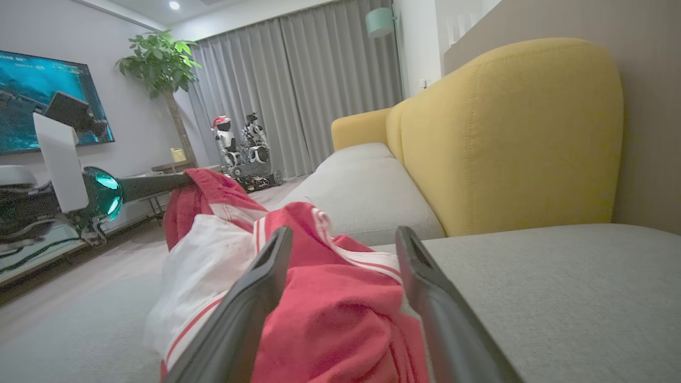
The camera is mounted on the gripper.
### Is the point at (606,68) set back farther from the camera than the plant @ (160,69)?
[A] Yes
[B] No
B

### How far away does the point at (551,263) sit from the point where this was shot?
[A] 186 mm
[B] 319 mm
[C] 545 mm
B

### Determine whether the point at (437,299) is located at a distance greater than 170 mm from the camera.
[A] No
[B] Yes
A

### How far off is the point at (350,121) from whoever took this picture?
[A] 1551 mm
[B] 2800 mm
B

